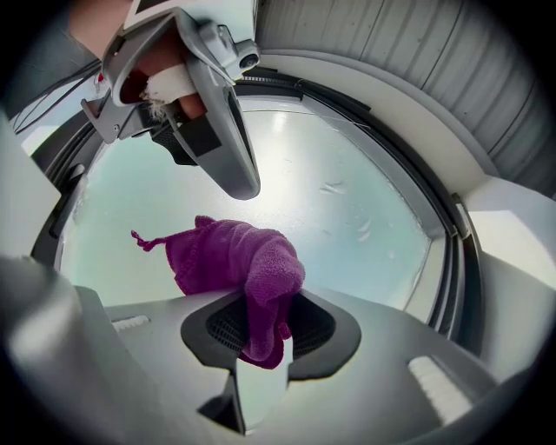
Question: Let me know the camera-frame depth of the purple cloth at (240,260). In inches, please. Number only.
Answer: 3.9

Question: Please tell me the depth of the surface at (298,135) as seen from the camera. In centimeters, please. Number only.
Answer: 30.5

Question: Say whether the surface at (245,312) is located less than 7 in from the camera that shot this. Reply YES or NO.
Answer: YES

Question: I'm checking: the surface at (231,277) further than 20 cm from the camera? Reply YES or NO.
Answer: NO

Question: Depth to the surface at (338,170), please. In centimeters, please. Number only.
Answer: 25.9

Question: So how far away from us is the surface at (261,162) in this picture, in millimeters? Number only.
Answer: 218

